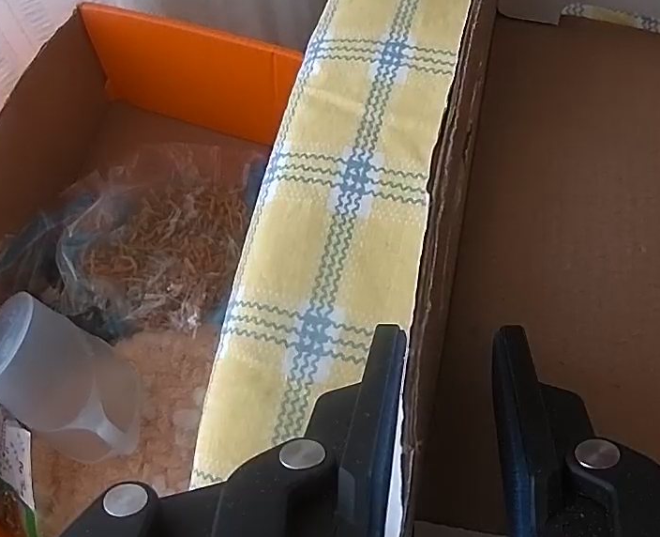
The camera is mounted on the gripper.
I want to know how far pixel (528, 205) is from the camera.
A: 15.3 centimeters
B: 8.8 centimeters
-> A
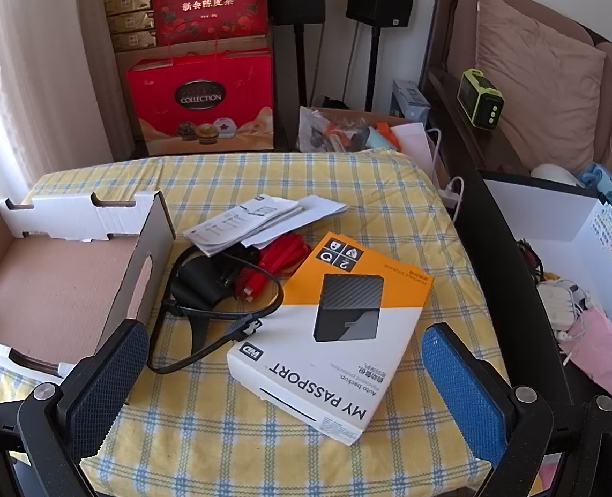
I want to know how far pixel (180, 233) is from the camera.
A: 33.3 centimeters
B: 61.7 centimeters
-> A
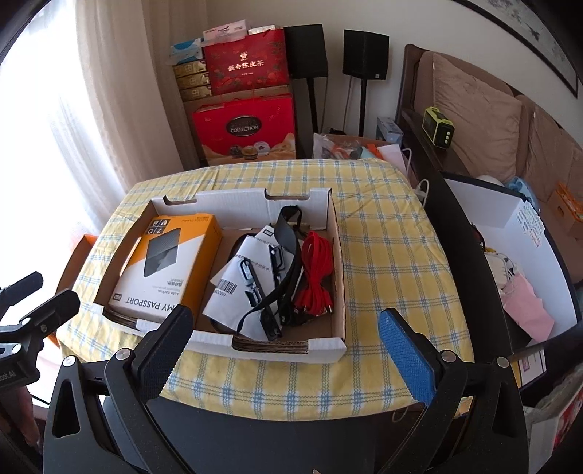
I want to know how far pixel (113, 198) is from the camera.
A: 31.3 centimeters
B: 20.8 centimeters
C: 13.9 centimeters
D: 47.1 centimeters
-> D
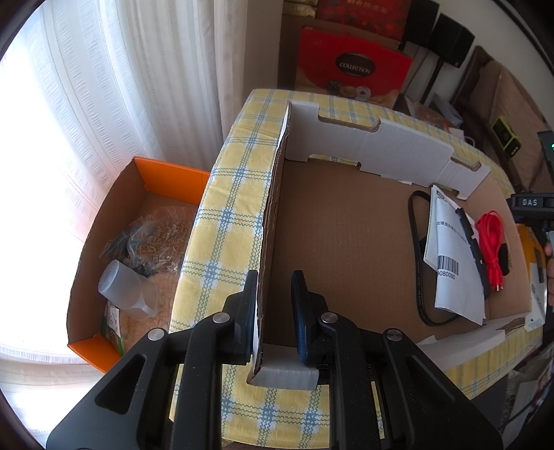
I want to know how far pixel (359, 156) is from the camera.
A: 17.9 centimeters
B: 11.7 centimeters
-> A
